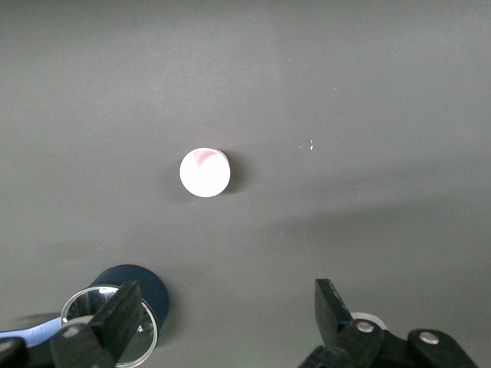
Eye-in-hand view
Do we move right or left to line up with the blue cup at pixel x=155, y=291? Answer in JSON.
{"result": "left"}

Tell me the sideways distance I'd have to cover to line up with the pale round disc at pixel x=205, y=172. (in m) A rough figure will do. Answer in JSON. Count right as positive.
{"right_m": -0.06}

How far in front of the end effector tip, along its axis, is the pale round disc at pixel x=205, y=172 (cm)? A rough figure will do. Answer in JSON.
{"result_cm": 33}

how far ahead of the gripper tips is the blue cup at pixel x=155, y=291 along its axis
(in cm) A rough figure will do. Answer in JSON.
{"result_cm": 37}

